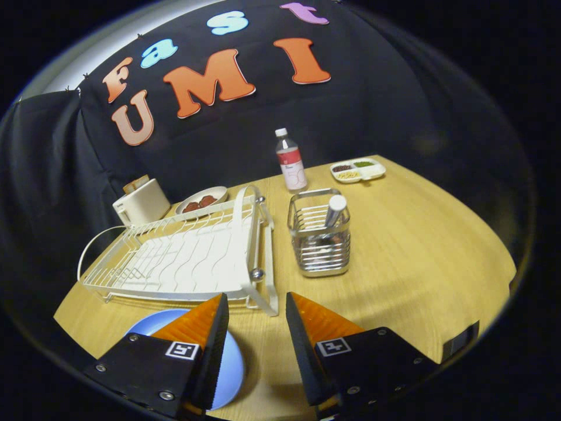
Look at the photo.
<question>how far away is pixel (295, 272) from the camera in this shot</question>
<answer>267 mm</answer>
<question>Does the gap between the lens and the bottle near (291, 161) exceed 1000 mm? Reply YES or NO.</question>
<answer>NO</answer>
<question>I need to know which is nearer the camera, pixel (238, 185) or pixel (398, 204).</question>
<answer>Pixel (398, 204)</answer>
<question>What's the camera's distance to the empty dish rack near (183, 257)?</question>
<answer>352 mm</answer>
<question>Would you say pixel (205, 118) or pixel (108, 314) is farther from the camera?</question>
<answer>Pixel (205, 118)</answer>
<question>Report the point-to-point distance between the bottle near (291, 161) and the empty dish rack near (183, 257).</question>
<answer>355 mm</answer>
